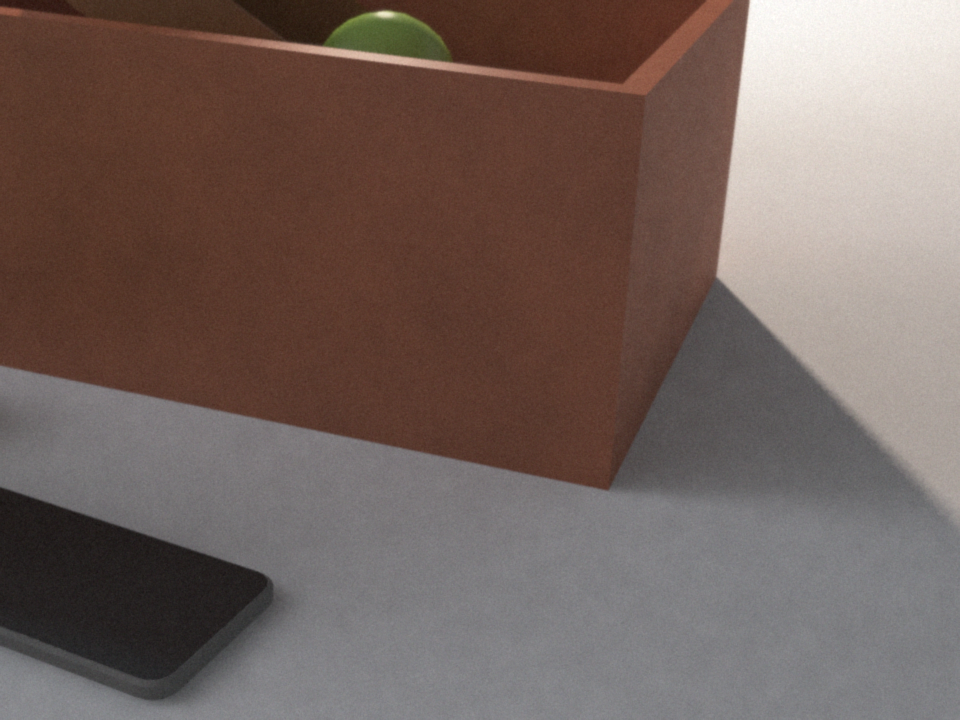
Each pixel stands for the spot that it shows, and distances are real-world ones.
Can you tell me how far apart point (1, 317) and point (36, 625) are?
22.5 centimetres

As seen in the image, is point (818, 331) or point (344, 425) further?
point (818, 331)

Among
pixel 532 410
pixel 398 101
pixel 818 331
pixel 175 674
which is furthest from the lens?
pixel 818 331

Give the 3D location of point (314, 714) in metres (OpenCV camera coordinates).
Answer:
(-0.054, 0.115, 0.458)

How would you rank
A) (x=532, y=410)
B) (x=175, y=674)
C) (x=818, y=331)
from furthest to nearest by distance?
(x=818, y=331)
(x=532, y=410)
(x=175, y=674)

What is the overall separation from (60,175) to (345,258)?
0.14m

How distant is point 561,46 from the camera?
779 mm

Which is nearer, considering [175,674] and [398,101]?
[175,674]

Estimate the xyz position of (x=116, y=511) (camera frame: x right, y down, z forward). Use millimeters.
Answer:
(-146, 61, 563)

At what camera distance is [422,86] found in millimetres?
547

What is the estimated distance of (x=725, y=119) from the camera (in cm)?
73.6

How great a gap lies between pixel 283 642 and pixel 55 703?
78 mm

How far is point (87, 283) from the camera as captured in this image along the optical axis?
2.093ft

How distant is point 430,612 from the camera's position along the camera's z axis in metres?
0.51

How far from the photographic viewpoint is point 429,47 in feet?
2.18

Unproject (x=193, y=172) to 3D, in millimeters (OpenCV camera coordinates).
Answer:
(-121, -79, 596)

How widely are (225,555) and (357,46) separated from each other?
256mm

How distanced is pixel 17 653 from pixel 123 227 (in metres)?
0.21

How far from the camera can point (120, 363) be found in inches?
25.60

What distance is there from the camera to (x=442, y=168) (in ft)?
1.83

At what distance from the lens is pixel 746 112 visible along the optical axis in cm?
113.9

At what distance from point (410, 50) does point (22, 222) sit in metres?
0.19

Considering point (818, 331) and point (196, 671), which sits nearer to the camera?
point (196, 671)
